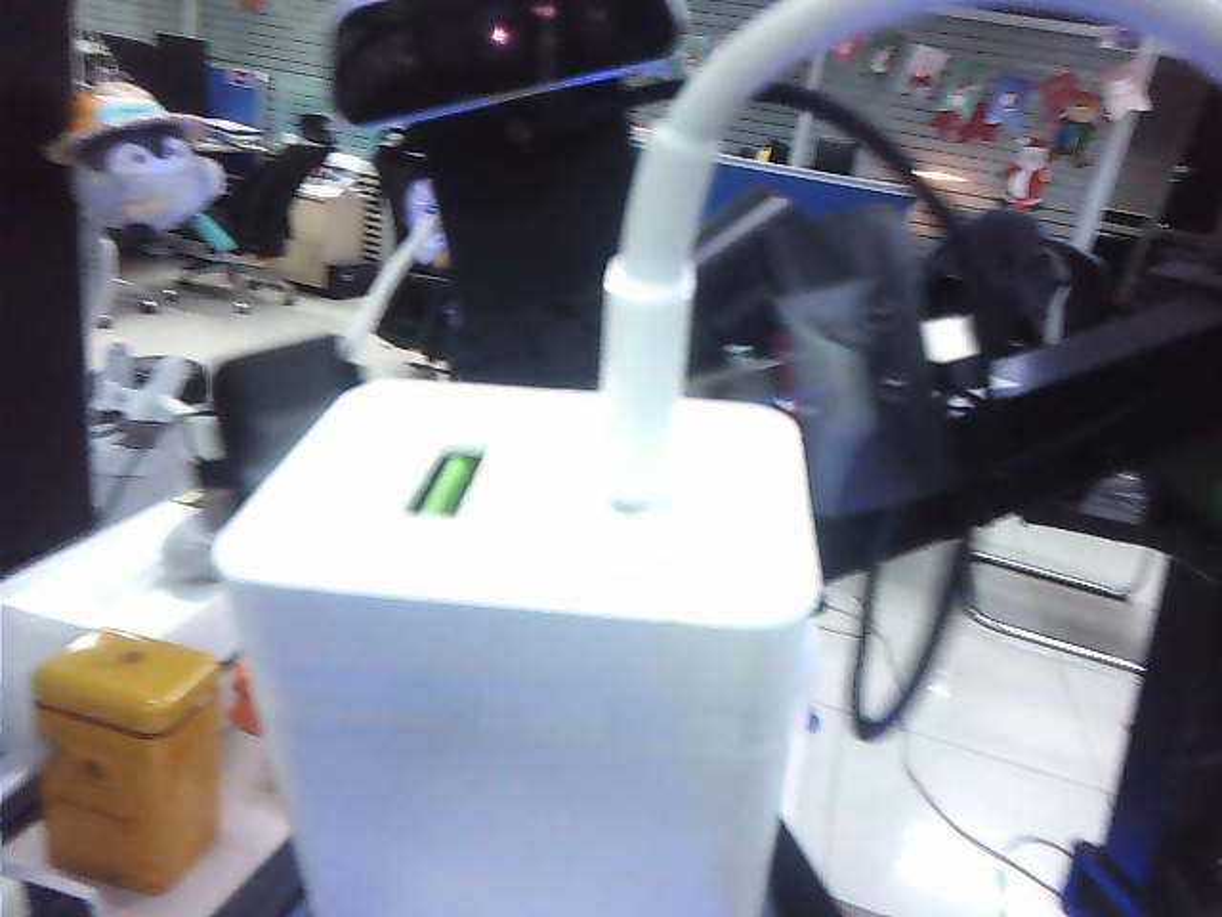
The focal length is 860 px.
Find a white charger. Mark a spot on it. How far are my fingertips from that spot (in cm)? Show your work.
Where the fingertips would meet: at (542, 808), depth ≈ 9.5 cm
White charger: at (526, 648), depth ≈ 6.3 cm
Forward = object depth - fingertip depth = 6.3 - 9.5 = -3.2 cm
Right of the fingertips ≈ 0.2 cm
Down from the fingertips ≈ -2.4 cm
Distance = sqrt(forward^2 + right^2 + down^2) = sqrt((-3.2)^2 + 0.2^2 + (-2.4)^2) = 4.0 cm
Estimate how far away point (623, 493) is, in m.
0.07
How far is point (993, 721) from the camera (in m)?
2.12
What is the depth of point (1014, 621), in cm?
260.3
